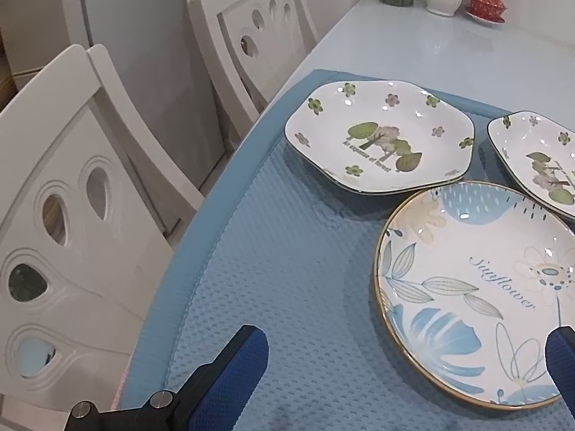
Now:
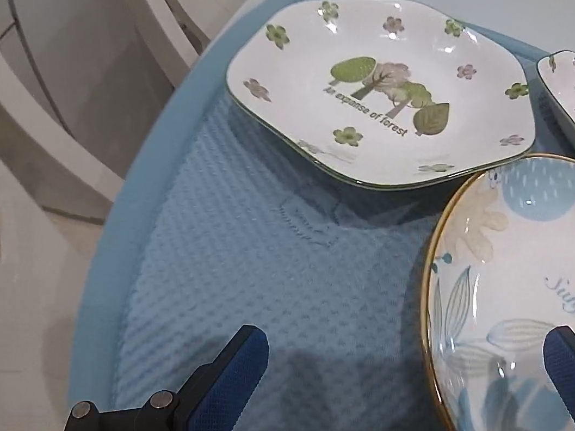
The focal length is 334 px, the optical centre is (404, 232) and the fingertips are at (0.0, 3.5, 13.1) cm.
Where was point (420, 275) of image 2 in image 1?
[378, 238]
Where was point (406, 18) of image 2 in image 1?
[401, 94]
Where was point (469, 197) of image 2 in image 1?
[416, 203]
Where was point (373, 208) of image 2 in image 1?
[364, 211]
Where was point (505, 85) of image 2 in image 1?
[460, 139]
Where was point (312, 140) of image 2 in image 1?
[332, 170]
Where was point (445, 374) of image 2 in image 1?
[387, 290]
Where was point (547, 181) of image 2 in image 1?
[478, 199]
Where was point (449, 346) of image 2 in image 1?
[394, 281]
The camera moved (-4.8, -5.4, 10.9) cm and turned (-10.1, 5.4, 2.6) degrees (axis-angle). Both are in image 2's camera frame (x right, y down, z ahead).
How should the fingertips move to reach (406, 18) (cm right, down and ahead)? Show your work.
Match in image 1: (401, 94)
Lens distortion: noticeable, but triangulation still works here
Corrected for the turn = (401, 94) rotated by (10.1, -5.4, -2.6) degrees = (359, 19)
Parallax in x = 359 - 406 = -47 px
Pixels from centre = 359 - 404 = -45 px
Depth = (focal length * move right - pixels from centre * move ahead) / parallax = (334 * (-4.8) - (-45) * 10.9) / (-47) = (-1603.2 - (-490.5)) / (-47) = -1112.7 / (-47) = 23.7 cm
Right of the camera ≈ 0.2 cm
Down from the camera ≈ -17.9 cm
Offset = (right, down, depth) - fingertips = (0.2, -17.9, 23.7) - (0.0, 3.5, 13.1) = (0.2, -21.4, 10.6) cm
Between the fingers? no
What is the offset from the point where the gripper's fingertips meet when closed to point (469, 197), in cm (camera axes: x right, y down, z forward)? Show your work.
Match in image 1: (416, 203)
Lens distortion: small
Corrected for the turn = (416, 203) rotated by (10.1, -5.4, -2.6) degrees = (382, 142)
Parallax in x = 382 - 469 = -87 px
Pixels from centre = 382 - 404 = -22 px
Depth = (focal length * move right - pixels from centre * move ahead) / parallax = (334 * (-4.8) - (-22) * 10.9) / (-87) = (-1603.2 - (-239.8)) / (-87) = -1363.4 / (-87) = 15.7 cm
Right of the camera = (x - centre x) * depth / focal length = (469 - 404) * 15.7 / 334 = 3.1 cm
Down from the camera = (y - centre y) * depth / focal length = (197 - 232) * 15.7 / 334 = -1.6 cm
Offset = (right, down, depth) - fingertips = (3.1, -1.6, 15.7) - (0.0, 3.5, 13.1) = (3.1, -5.1, 2.6) cm
Between the fingers? no
